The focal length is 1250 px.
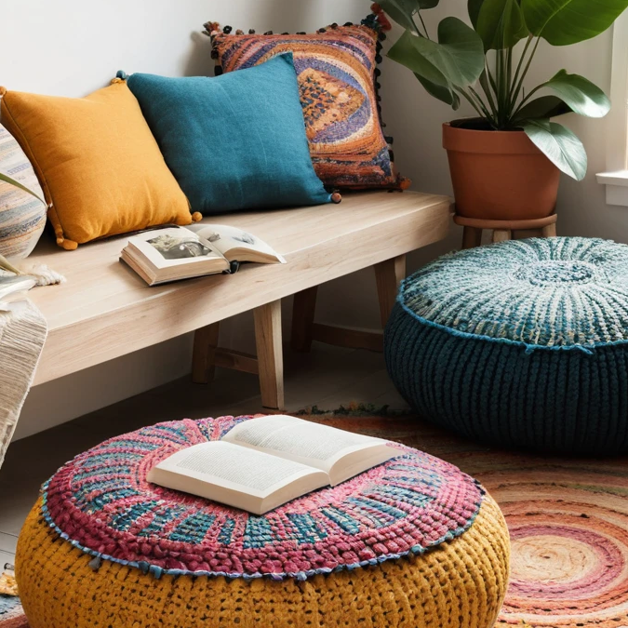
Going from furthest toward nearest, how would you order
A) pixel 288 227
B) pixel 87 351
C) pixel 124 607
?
pixel 288 227 → pixel 87 351 → pixel 124 607

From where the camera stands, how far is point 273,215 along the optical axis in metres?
3.37

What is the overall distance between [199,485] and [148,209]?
1180 mm

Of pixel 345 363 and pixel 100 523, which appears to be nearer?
pixel 100 523

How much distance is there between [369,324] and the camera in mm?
4106

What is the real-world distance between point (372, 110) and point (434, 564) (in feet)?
6.50

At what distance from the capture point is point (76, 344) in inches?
97.6

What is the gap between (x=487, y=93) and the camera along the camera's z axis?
3.55 meters

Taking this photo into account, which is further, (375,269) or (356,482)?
(375,269)

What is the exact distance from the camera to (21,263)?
2762 millimetres

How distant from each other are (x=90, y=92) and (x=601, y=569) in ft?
5.64

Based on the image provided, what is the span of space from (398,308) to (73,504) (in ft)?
4.22

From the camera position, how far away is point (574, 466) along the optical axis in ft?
9.50

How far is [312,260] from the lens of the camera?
308 cm

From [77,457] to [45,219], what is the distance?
76cm

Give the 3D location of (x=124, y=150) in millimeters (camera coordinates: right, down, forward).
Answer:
(-455, -392, 2992)

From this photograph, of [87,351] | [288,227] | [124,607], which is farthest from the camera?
[288,227]

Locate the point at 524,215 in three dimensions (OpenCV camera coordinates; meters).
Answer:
(0.61, -0.28, 3.60)

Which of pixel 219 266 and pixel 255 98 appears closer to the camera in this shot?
pixel 219 266

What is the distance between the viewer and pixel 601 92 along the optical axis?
344 cm

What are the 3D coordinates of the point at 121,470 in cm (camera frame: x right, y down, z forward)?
(-32, 26, 211)

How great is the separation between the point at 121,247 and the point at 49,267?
9.1 inches

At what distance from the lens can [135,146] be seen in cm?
303
